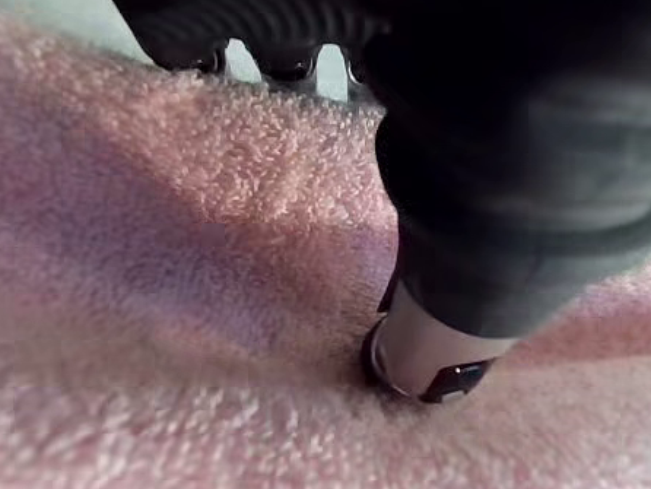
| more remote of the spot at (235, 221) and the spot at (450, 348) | The spot at (235, 221) |
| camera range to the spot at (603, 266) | 66mm |
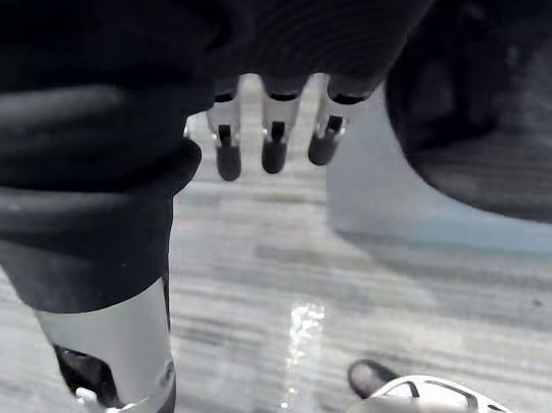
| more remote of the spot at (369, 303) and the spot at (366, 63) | The spot at (369, 303) |
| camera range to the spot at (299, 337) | 557mm |
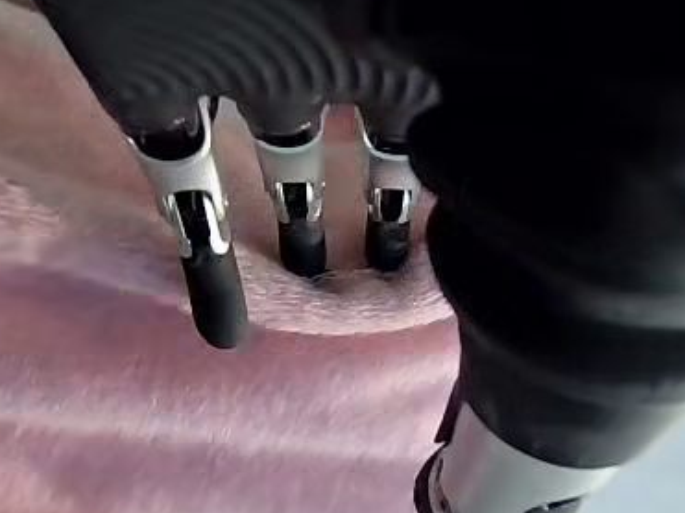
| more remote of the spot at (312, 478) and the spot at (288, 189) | The spot at (312, 478) |
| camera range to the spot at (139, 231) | 157mm |
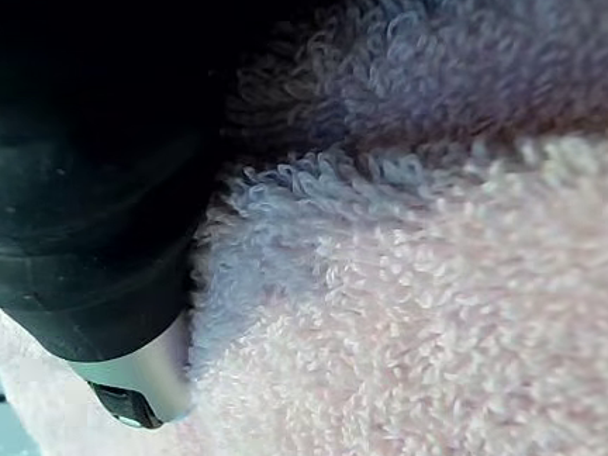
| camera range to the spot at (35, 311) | 59mm |
